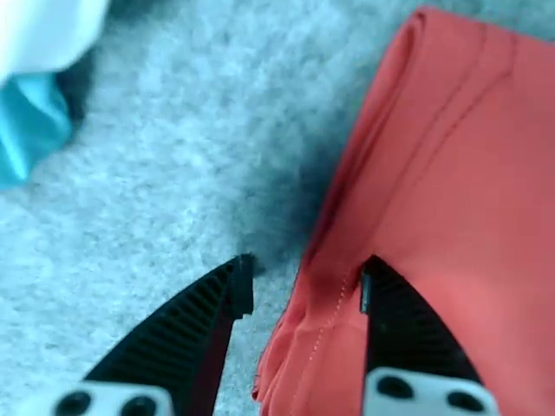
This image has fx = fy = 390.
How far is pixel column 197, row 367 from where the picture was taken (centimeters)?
Close to 8.4 cm.

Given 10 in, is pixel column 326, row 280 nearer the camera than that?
yes

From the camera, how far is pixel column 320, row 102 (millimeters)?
Depth: 91 mm.

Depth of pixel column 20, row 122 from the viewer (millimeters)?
Somewhere near 79 mm.

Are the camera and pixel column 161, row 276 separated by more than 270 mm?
no

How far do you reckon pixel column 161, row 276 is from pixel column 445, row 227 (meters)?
I get 0.086 m.

